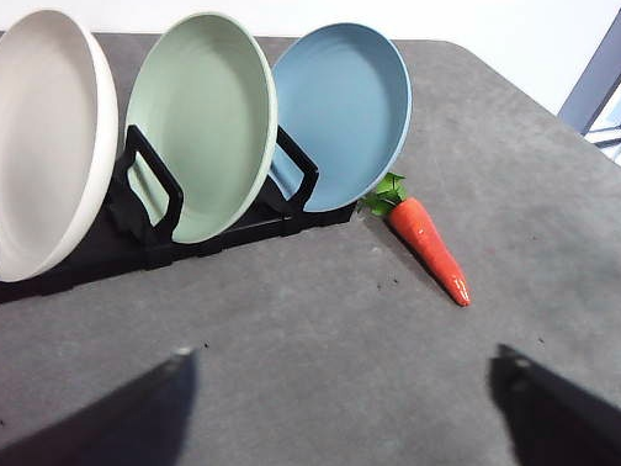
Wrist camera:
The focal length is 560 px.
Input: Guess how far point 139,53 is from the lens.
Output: ~30.5 inches
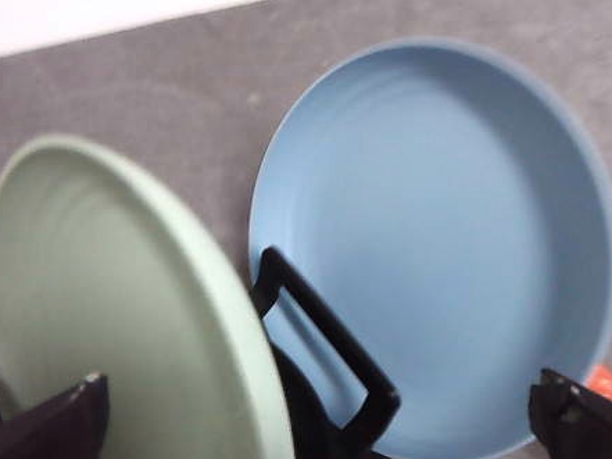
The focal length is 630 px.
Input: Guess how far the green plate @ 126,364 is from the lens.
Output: ~9.1 inches
